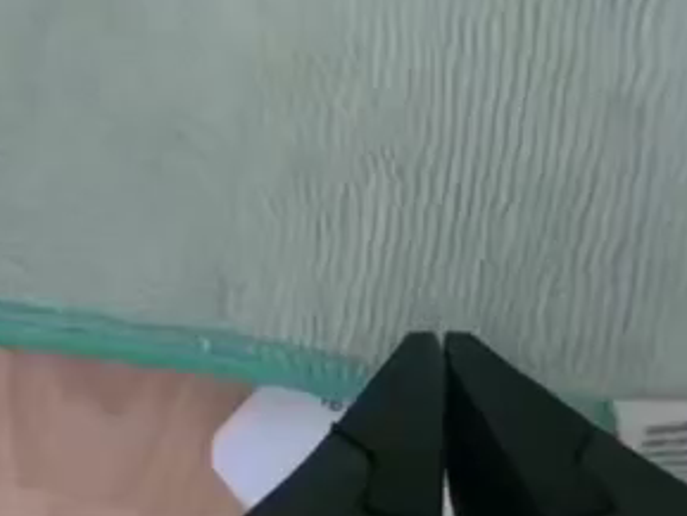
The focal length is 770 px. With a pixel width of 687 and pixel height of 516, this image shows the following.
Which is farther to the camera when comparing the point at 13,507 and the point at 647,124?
the point at 13,507

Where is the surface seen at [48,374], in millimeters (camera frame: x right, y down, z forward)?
(-51, 20, 134)

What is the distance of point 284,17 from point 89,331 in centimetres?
6.2

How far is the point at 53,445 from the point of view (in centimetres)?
13.6

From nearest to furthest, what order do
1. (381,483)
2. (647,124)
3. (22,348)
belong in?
(381,483) < (647,124) < (22,348)

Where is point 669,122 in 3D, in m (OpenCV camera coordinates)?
(0.049, -0.020, 0.113)

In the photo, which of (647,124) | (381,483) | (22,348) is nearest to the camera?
(381,483)

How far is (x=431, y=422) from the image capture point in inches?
3.01

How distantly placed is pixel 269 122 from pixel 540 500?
0.078 metres

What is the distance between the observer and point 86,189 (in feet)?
0.423

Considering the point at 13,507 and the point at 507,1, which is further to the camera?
the point at 13,507

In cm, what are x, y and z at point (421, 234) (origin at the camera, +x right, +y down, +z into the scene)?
(1.2, -0.4, 12.1)

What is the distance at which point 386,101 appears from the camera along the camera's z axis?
0.119 meters

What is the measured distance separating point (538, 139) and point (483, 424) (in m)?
0.054

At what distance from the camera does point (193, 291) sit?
0.128 meters

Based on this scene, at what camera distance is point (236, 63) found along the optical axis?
122mm

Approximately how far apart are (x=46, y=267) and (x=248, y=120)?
4.3cm

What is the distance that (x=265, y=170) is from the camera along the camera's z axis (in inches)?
4.87

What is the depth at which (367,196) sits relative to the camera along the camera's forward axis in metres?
0.122

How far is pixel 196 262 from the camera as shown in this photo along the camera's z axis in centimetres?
12.8

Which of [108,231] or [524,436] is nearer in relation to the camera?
[524,436]

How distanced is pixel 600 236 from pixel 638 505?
0.209 feet

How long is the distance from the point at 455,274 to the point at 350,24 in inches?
1.66
